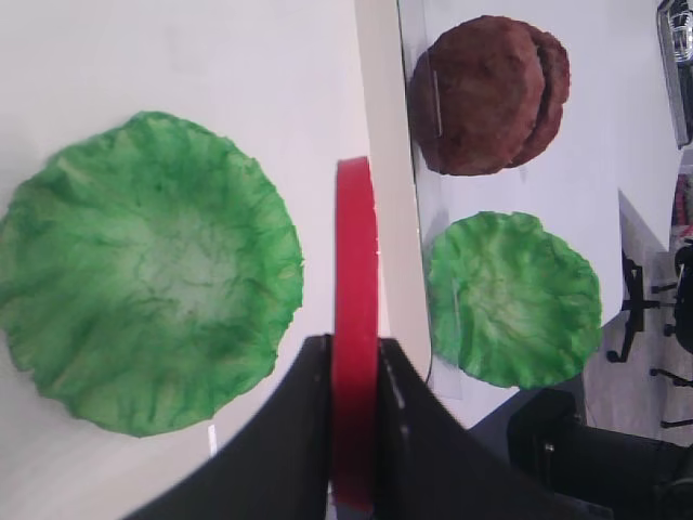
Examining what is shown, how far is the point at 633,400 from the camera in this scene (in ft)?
11.053

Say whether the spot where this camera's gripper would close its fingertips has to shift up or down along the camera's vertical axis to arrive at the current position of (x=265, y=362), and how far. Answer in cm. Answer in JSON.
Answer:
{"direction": "down", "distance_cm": 2.6}

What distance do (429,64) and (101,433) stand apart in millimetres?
259

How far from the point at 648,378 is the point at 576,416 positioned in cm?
360.0

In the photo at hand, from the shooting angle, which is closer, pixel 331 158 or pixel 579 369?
pixel 331 158

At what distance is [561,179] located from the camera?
0.544 m

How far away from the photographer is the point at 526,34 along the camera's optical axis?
0.286 meters

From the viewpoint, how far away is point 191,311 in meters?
0.209

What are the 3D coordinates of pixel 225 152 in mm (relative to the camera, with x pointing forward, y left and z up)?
(222, 51, 35)

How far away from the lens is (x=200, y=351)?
210 millimetres

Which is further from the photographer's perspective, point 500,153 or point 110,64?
point 500,153

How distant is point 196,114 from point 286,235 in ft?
0.217

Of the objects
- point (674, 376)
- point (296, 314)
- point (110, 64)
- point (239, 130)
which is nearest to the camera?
point (110, 64)

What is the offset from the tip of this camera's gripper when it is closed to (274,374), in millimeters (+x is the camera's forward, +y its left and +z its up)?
(142, 37, -40)

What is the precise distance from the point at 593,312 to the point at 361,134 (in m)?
0.172

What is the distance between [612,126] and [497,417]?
0.405 metres

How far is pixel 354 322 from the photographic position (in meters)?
0.099

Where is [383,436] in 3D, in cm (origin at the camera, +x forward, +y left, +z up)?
(8.9, -0.6, -3.3)

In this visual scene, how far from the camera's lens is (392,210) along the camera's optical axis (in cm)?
31.9

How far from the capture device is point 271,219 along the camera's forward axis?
9.33 inches

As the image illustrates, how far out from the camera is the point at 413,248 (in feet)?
1.039

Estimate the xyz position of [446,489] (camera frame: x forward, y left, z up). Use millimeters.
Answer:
(64, -12, -30)

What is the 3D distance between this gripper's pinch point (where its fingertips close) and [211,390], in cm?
11.2

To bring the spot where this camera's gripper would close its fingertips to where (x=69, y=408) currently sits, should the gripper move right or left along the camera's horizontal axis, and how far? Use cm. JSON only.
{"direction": "left", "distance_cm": 9.1}

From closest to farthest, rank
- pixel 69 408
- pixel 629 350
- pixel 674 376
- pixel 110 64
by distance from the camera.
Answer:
pixel 69 408
pixel 110 64
pixel 629 350
pixel 674 376

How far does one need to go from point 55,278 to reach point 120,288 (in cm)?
2.2
